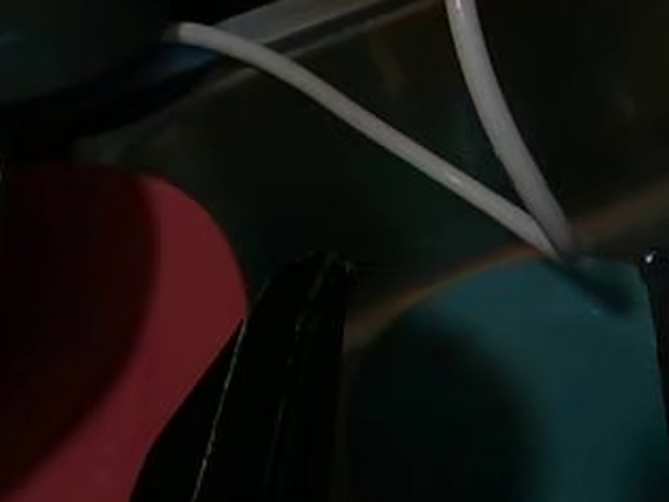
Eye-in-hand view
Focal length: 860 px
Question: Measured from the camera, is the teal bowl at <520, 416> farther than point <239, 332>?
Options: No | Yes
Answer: Yes

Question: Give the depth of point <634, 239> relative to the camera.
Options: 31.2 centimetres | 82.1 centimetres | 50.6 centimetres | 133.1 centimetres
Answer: 50.6 centimetres

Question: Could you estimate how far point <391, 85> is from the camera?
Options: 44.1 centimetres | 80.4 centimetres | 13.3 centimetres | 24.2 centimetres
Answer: 44.1 centimetres

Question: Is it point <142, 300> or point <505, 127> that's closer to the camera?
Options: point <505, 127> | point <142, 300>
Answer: point <142, 300>

